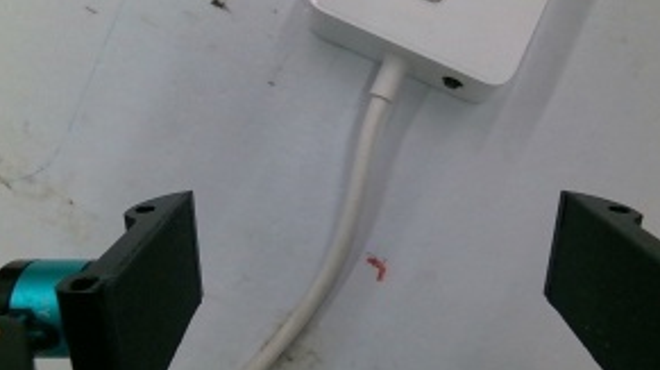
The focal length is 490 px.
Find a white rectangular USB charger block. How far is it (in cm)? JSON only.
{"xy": [432, 3], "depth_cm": 18.6}
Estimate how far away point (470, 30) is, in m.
0.186
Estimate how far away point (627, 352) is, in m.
0.083
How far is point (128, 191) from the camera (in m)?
0.220
